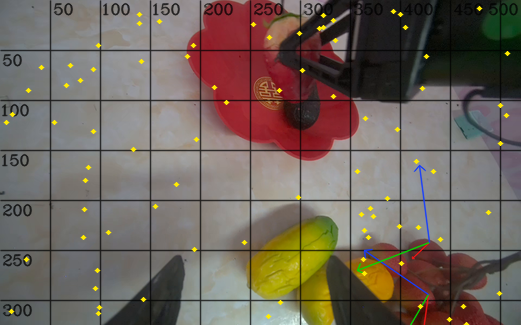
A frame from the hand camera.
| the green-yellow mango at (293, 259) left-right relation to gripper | Right |
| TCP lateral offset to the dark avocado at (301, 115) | Right 0.065 m |
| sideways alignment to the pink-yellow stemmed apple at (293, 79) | Right 0.040 m |
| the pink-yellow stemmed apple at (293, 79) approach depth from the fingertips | 0.128 m |
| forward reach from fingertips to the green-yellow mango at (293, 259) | 0.052 m |
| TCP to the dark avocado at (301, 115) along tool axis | 0.181 m |
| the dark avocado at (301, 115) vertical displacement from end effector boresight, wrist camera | Up 0.031 m |
